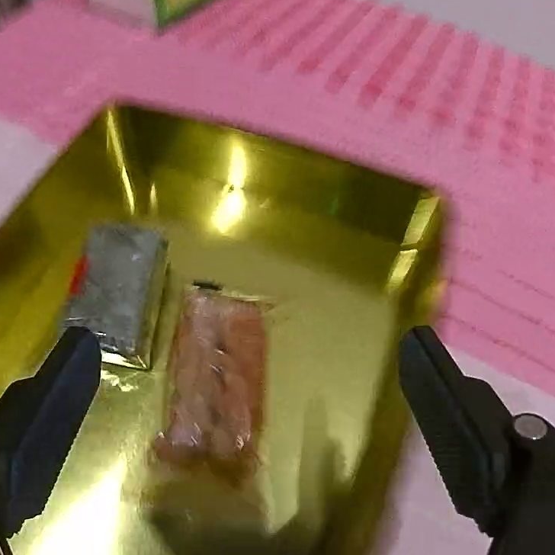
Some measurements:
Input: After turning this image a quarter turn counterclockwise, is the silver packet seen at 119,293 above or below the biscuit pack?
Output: Below.
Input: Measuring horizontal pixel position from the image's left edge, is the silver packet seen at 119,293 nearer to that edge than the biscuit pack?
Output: Yes.
